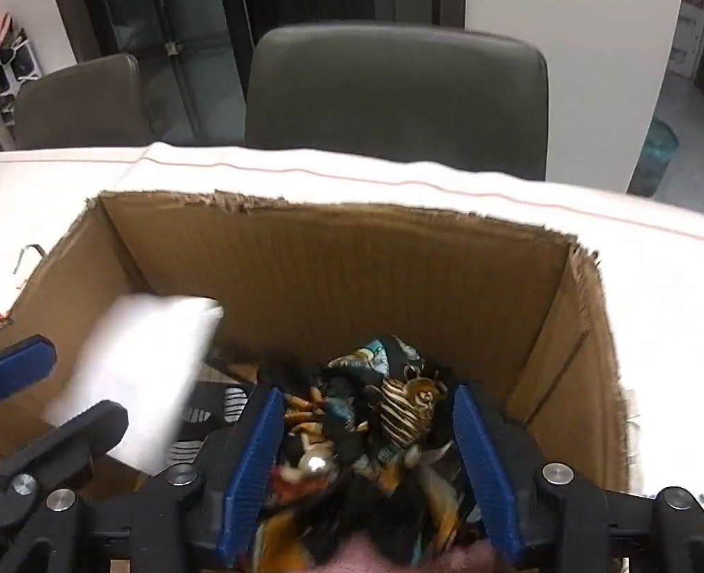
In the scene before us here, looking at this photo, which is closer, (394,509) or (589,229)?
(394,509)

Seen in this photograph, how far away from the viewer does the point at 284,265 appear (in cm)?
19.4

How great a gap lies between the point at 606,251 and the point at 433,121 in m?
0.24

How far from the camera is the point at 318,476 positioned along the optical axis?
15.3 cm

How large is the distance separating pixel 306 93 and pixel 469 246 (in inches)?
15.76

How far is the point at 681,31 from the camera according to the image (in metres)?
1.96

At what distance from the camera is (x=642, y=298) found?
0.966 ft

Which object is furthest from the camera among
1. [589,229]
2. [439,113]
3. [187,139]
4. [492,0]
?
[187,139]

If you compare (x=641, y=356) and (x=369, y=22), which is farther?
(x=369, y=22)

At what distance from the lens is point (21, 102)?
579 mm

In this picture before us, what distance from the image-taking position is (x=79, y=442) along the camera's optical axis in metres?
0.10

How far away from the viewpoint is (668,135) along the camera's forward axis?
4.077 ft

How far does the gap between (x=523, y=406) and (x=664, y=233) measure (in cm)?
27.9

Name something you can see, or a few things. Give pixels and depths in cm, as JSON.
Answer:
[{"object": "patterned scarf", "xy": [368, 426], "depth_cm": 17.4}]

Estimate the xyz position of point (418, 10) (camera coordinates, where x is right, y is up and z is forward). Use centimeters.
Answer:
(19.9, 85.2, 111.9)

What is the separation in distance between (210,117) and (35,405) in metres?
1.74

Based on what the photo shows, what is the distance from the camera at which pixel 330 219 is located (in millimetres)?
168

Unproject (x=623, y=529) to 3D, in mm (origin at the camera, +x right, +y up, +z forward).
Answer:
(52, -47, 61)
